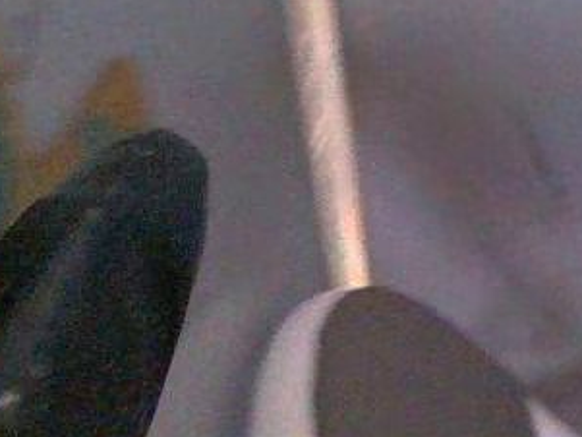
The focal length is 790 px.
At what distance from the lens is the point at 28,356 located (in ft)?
0.215

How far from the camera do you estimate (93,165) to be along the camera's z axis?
8.9 cm

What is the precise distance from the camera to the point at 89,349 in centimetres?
7.2

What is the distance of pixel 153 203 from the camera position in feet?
0.282

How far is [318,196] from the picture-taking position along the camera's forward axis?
0.471 meters
